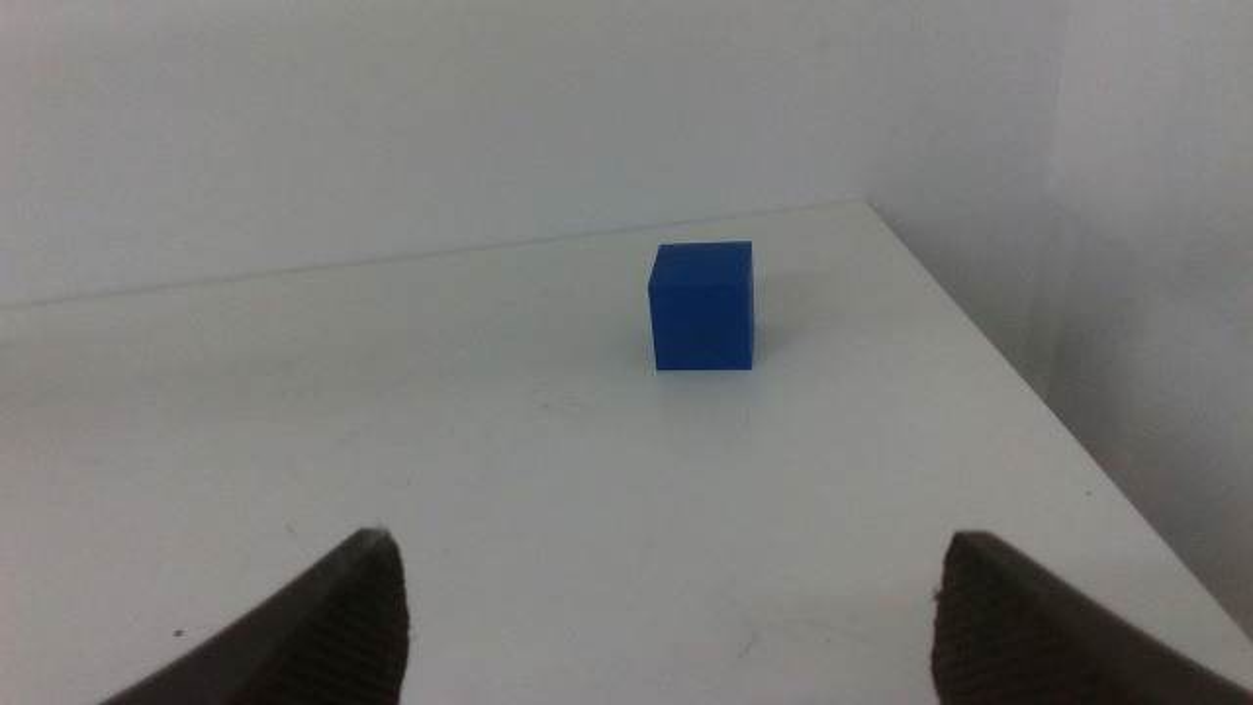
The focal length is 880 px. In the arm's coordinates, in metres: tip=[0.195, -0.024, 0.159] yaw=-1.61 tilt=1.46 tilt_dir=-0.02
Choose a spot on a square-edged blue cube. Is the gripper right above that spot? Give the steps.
Square-edged blue cube: pixel (701, 271)
Where the gripper would land: below the image
Error right in the image ~ 0.021 m
Error up in the image ~ 0.320 m
Image right, in the arm's axes = (cos(yaw), sin(yaw)) = (cos(-1.61), sin(-1.61)) = (-0.039, -0.999)
Image up, in the arm's axes = (-sin(yaw), cos(yaw)) = (0.999, -0.039)
Move = error right * image right + error up * image up = 0.021 * (-0.039, -0.999) + 0.320 * (0.999, -0.039) = (0.319, -0.033) m
Goal = tip + move = (0.195, -0.024) + (0.319, -0.033) = (0.514, -0.057) m
Distance to move = sqrt(0.319**2 + (-0.033)**2) = 0.321 m
Lined up (within 0.02 m)? 0.321 >= 0.02, so no
